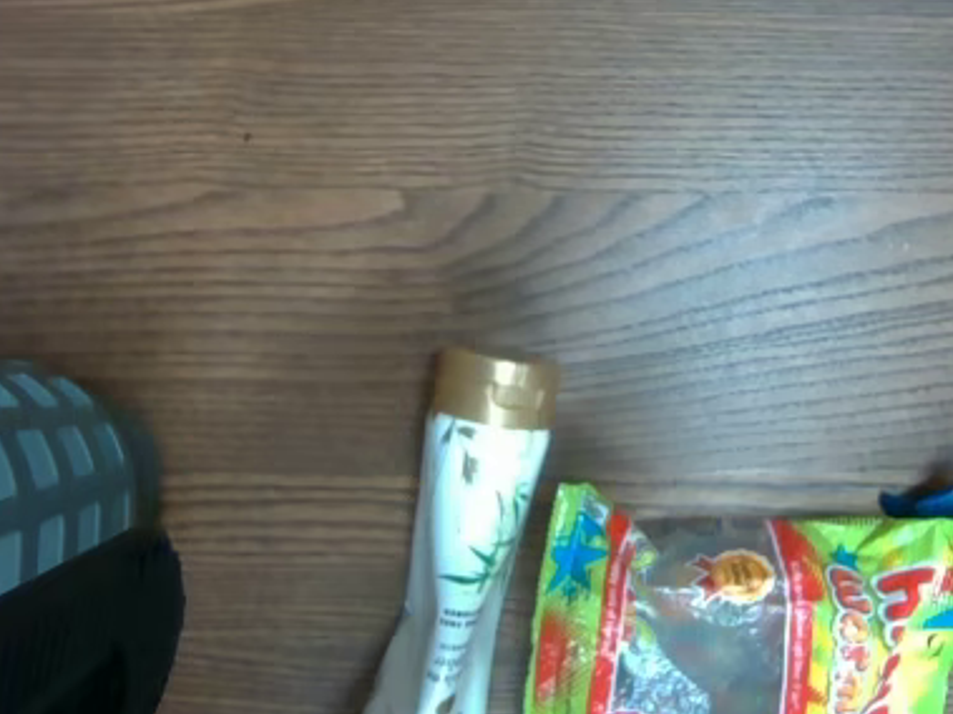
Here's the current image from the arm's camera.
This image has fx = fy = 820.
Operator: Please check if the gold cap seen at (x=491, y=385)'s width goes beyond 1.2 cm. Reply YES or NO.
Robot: YES
